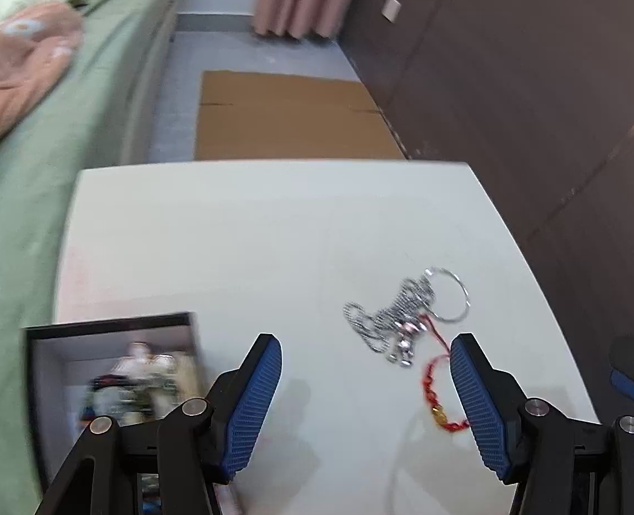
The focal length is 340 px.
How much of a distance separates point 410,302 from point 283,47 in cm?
152.6

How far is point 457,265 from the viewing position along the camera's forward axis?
0.989 ft

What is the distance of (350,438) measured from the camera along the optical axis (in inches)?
7.91

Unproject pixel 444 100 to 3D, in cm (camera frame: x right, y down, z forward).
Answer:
(36.3, -46.4, 87.9)

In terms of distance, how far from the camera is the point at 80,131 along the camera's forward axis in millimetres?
299

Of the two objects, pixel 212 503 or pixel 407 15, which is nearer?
pixel 212 503

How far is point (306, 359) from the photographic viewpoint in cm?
22.5

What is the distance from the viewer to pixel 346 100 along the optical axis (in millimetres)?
1218

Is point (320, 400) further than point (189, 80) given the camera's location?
No

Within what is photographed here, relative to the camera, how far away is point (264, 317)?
23.5cm

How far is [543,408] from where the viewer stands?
6.6cm

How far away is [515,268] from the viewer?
0.32 m

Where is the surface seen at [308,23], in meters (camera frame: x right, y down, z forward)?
(-0.077, -1.088, 1.332)

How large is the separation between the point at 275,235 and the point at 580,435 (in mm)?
245

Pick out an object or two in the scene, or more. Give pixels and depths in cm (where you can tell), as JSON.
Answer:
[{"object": "dark wall", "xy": [583, 59], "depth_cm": 44.4}, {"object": "silver ring", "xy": [469, 297]}, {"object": "open black jewelry box", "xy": [122, 381], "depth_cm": 15.6}, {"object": "gold bead", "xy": [438, 414], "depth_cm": 22.0}, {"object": "white table", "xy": [261, 231], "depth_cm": 27.3}]

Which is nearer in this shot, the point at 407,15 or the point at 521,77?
the point at 521,77

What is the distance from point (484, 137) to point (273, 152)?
0.59 meters

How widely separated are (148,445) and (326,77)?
4.775 ft
